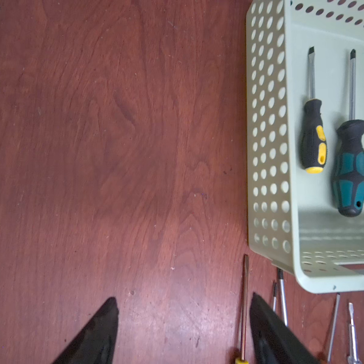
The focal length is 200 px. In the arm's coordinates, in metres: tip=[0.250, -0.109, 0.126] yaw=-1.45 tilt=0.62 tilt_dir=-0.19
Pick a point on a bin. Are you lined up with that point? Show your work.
Bin: pixel (268, 142)
Going straight down, the gripper lands at: (159, 254)
Gap right in the image ≈ 0.094 m
Gap up in the image ≈ 0.099 m
Image right, in the arm's axes = (cos(yaw), sin(yaw)) = (cos(-1.45), sin(-1.45)) = (0.121, -0.993)
Image up, in the arm's axes = (-sin(yaw), cos(yaw)) = (0.993, 0.121)
Move = gap right * image right + gap up * image up = 0.094 * (0.121, -0.993) + 0.099 * (0.993, 0.121) = (0.110, -0.081) m
Goal = tip + move = (0.250, -0.109) + (0.110, -0.081) = (0.360, -0.190) m
Distance to move = sqrt(0.110^2 + (-0.081)^2) = 0.137 m
Lined up (within 0.02 m)? 0.137 >= 0.02, so no
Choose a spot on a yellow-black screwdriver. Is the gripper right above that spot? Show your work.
Yellow-black screwdriver: pixel (313, 135)
Going straight down, the gripper lands at: (159, 254)
Gap right in the image ≈ 0.171 m
Gap up in the image ≈ 0.119 m
Image right, in the arm's axes = (cos(yaw), sin(yaw)) = (cos(-1.45), sin(-1.45)) = (0.121, -0.993)
Image up, in the arm's axes = (-sin(yaw), cos(yaw)) = (0.993, 0.121)
Move = gap right * image right + gap up * image up = 0.171 * (0.121, -0.993) + 0.119 * (0.993, 0.121) = (0.139, -0.155) m
Goal = tip + move = (0.250, -0.109) + (0.139, -0.155) = (0.389, -0.264) m
Distance to move = sqrt(0.139^2 + (-0.155)^2) = 0.208 m
Lined up (within 0.02 m)? 0.208 >= 0.02, so no
